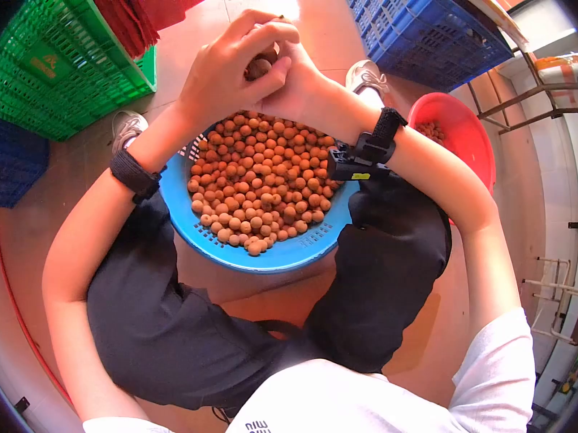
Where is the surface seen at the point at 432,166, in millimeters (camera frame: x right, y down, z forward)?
(136, -47, 174)

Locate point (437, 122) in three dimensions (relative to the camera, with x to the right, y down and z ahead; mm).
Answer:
(456, -287, 522)

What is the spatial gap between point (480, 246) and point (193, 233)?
15.67 inches

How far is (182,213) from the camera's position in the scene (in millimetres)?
353

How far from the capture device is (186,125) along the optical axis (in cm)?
17.4

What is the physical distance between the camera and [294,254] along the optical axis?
1.238 ft

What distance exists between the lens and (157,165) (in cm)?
17.0

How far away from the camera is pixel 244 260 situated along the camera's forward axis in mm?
364

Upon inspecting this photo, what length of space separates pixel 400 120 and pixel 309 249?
0.868 feet

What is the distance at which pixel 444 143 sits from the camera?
0.535 m

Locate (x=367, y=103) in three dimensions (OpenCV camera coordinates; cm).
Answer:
(16.4, -23.5, 39.9)

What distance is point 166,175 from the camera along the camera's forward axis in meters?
0.339

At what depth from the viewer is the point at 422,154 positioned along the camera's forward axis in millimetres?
175

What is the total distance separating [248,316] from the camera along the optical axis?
0.457 meters
